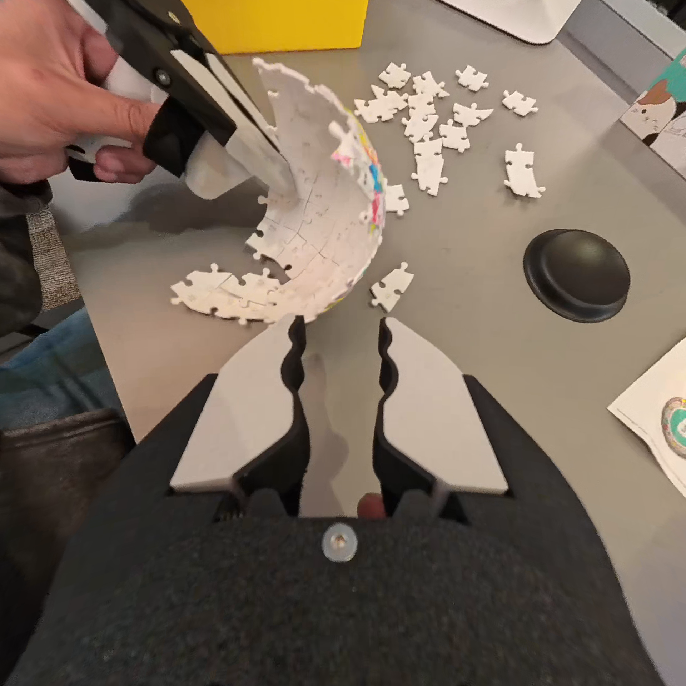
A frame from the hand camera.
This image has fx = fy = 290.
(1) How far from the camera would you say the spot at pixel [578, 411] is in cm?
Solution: 21.5 cm
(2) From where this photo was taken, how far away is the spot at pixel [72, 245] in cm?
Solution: 22.6 cm
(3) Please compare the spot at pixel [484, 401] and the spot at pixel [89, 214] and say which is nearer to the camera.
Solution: The spot at pixel [484, 401]
